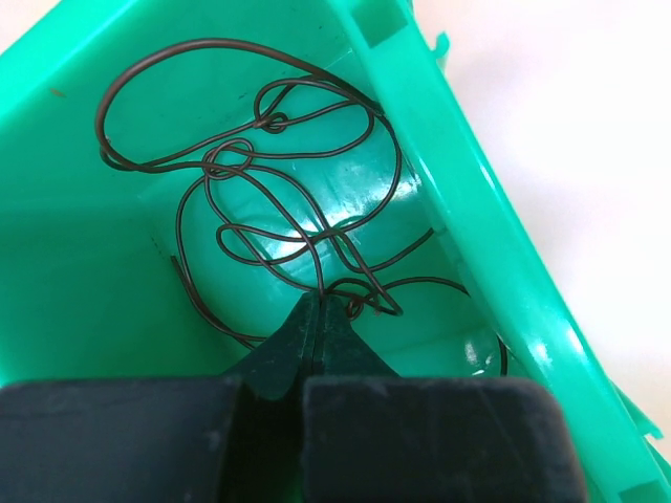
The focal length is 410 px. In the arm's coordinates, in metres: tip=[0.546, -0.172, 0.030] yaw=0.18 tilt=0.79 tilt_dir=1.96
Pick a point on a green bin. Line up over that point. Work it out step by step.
Green bin: pixel (96, 306)
Spot straight below the gripper: (340, 285)
Error right in the picture ≈ -0.094 m
Error up in the picture ≈ -0.005 m
Picture right, in the arm's axes = (cos(yaw), sin(yaw)) = (cos(0.18), sin(0.18)) = (0.984, 0.179)
Picture up, in the arm's axes = (-sin(yaw), cos(yaw)) = (-0.179, 0.984)
Move = error right × picture right + error up × picture up = -0.094 × (0.984, 0.179) + (-0.005) × (-0.179, 0.984) = (-0.092, -0.022) m
Target = tip + move = (0.546, -0.172) + (-0.092, -0.022) = (0.454, -0.194) m
Distance to move = √((-0.092)² + (-0.022)²) = 0.095 m
Lined up to begin with (within 0.02 m)? 0.095 ≥ 0.02, so no
